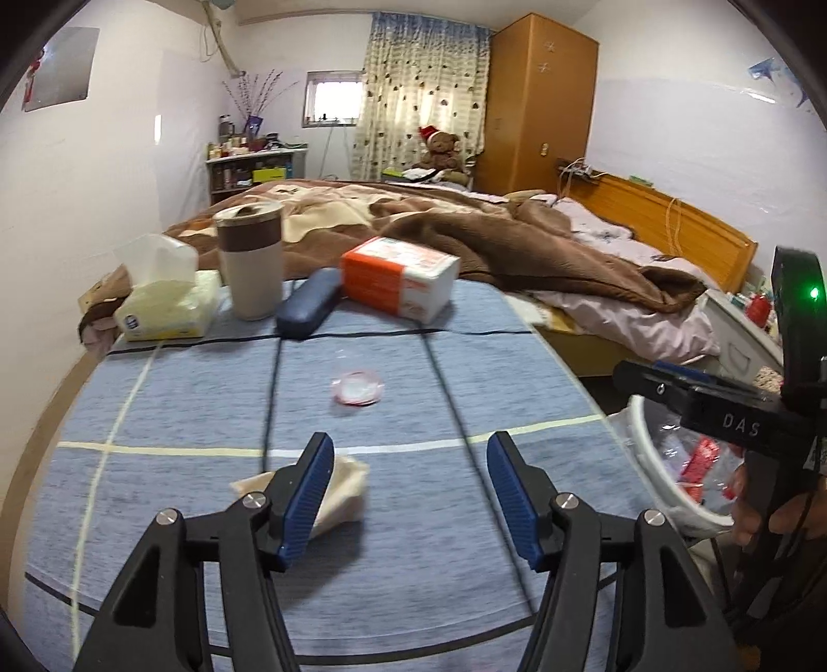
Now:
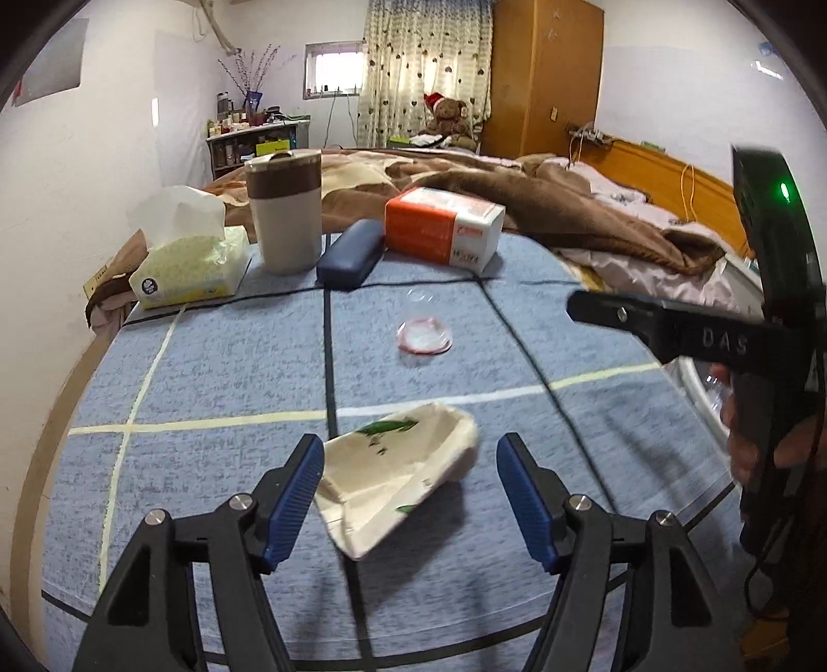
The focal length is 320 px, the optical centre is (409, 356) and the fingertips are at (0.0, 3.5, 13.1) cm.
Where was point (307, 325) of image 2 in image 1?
[259, 371]
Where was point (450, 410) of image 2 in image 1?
[349, 461]
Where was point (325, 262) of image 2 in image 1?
[281, 312]
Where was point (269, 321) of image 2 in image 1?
[228, 365]
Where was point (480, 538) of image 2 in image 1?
[371, 572]
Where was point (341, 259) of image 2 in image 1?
[297, 309]
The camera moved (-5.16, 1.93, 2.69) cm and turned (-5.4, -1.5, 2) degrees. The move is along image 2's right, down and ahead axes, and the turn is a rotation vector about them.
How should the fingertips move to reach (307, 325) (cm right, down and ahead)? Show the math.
In image 1: (259, 371)
Lens distortion: too large to triangulate
Estimated depth ≈ 26.5 cm
Right of the camera ≈ -8.8 cm
Down from the camera ≈ -2.7 cm
Offset = (right, down, depth) − fingertips = (-8.8, -2.7, 26.5) − (0.0, 3.5, 13.1) = (-8.8, -6.2, 13.4) cm
Would closing now pinch that exact spot? no
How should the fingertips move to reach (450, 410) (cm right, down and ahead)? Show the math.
In image 1: (349, 461)
Lens distortion: small
Without the rotation = (349, 461) rotated by (5.4, 1.5, -2) degrees = (362, 430)
Shift in x = 362 − 450 = -88 px
Pixels from centre = 362 − 409 = -47 px
Depth = (focal length × move right − pixels from centre × move ahead) ÷ shift = (320 × (-5.16) − (-47) × 2.69) ÷ (-88) = (-1651.2 − (-126.43)) ÷ (-88) = -1524.77 ÷ (-88) = 17.3 cm
Right of the camera = (x − centre x) × depth ÷ focal length = (450 − 409) × 17.3 ÷ 320 = 2.2 cm
Down from the camera = (y − centre y) × depth ÷ focal length = (410 − 356) × 17.3 ÷ 320 = 2.9 cm
Offset = (right, down, depth) − fingertips = (2.2, 2.9, 17.3) − (0.0, 3.5, 13.1) = (2.2, -0.6, 4.2) cm
Would closing now pinch that exact spot? no
